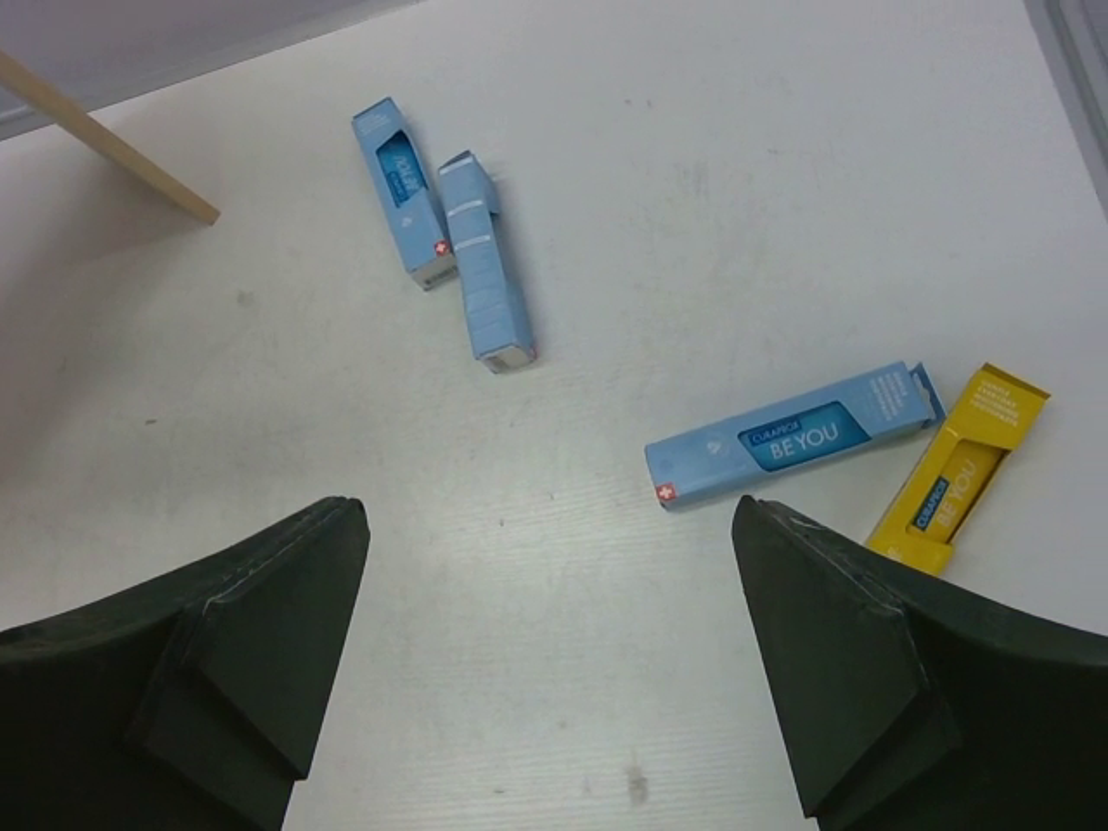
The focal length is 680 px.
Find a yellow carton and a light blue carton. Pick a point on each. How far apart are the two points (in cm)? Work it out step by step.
Yellow carton: at (994, 414), depth ≈ 36.5 cm
Light blue carton: at (497, 321), depth ≈ 45.8 cm
Offset across the image ≈ 28.3 cm
Depth offset = 45.8 - 36.5 = 9.3 cm
Distance = sqrt(offset across the image^2 + depth offset^2) = sqrt(28.3^2 + 9.3^2) = 29.8 cm
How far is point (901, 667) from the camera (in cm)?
7.8
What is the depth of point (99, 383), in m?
0.595
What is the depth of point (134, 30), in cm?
65.2
